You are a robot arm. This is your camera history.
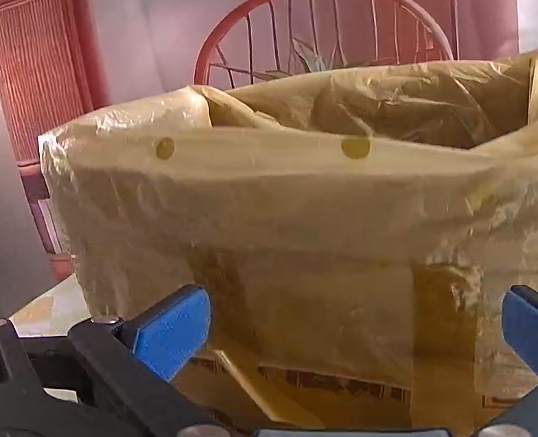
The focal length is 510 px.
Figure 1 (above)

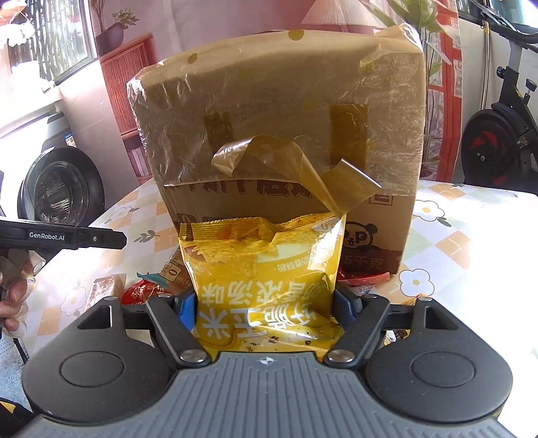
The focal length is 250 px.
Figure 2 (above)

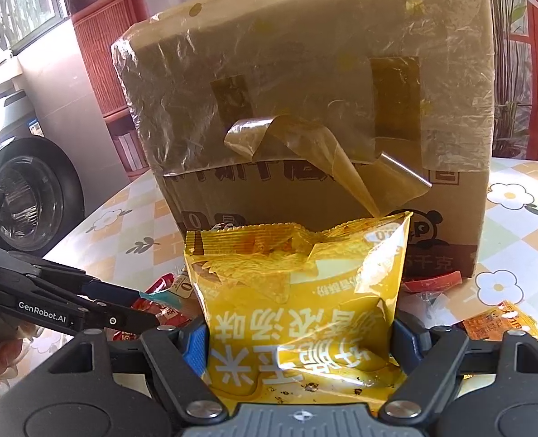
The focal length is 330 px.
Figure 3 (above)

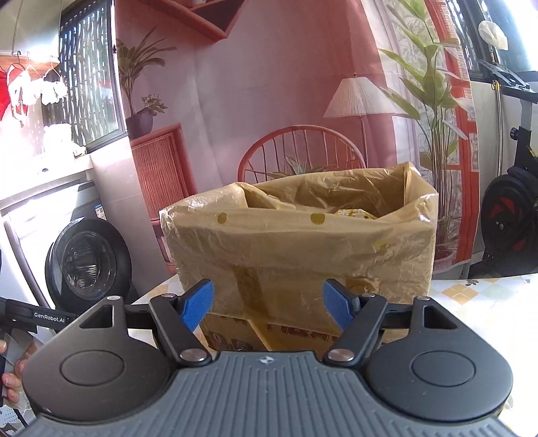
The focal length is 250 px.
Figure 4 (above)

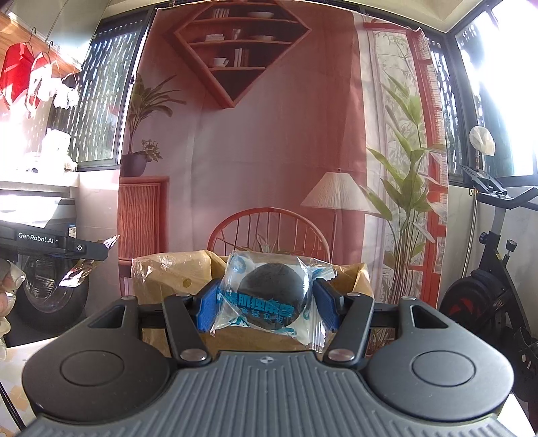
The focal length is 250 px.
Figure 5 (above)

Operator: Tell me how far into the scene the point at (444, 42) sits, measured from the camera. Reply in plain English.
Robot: The point at (444, 42) sits about 1160 mm away.
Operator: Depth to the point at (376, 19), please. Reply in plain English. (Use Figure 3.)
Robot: Looks like 151 mm.
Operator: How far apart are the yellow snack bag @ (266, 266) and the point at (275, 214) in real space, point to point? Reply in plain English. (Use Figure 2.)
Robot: About 129 mm apart.
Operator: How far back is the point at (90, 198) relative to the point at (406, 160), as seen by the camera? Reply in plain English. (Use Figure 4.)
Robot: Approximately 367 mm.
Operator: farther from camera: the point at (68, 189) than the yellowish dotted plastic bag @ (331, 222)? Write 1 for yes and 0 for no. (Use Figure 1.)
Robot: 1
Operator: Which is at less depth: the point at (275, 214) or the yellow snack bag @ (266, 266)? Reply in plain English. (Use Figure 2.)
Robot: The yellow snack bag @ (266, 266) is nearer.
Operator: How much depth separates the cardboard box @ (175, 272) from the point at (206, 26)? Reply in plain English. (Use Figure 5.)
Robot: I'd say 471 mm.
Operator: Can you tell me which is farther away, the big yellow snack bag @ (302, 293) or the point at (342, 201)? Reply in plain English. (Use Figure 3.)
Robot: The point at (342, 201) is deeper.
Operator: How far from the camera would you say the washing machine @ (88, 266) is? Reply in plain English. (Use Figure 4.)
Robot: It's about 1165 mm away.
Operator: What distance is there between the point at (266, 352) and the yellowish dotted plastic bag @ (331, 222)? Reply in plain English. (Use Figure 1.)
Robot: About 90 mm apart.
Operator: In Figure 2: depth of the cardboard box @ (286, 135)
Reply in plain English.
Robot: 187 mm from the camera.
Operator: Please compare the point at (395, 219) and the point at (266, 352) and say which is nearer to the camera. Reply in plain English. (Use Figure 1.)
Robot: The closer one is the point at (395, 219).
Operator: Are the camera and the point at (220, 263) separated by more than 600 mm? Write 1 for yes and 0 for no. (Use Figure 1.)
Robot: 0
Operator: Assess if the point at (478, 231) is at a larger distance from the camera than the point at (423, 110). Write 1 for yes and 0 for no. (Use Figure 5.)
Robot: 1
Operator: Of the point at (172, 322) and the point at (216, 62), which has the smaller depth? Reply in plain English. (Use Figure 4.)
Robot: The point at (172, 322) is closest.
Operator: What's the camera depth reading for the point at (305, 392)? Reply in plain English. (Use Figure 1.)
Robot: I'd estimate 260 mm.
